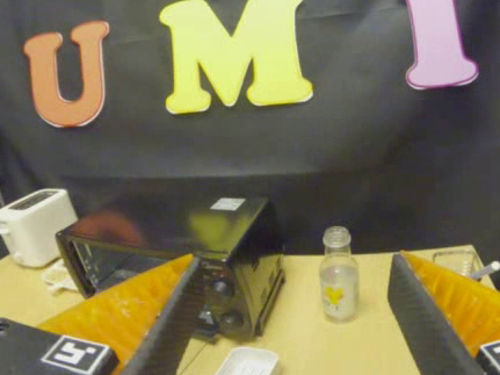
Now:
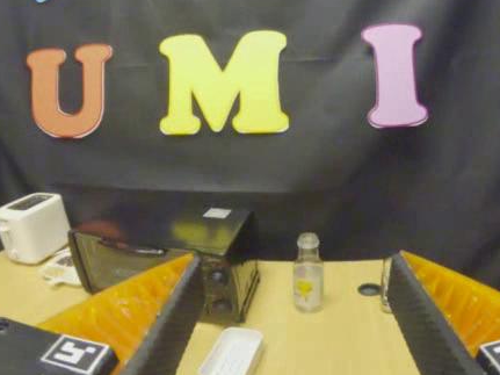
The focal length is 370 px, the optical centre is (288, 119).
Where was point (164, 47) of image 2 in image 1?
[164, 15]
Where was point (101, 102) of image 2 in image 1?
[102, 84]
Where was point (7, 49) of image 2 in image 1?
[4, 40]
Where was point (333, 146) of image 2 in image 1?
[367, 115]
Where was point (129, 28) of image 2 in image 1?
[125, 1]
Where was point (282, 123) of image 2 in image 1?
[305, 91]
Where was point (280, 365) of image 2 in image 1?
out of view
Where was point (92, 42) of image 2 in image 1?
[87, 20]
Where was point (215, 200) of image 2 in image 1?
[233, 186]
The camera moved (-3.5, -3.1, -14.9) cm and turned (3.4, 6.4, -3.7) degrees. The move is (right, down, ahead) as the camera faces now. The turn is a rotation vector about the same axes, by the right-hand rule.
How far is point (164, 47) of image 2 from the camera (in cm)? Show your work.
In image 1: (164, 15)
Lens distortion: too large to triangulate
Depth ≈ 96.9 cm
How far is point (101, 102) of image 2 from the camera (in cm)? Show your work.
In image 1: (102, 84)
Lens distortion: too large to triangulate
Depth ≈ 98.1 cm
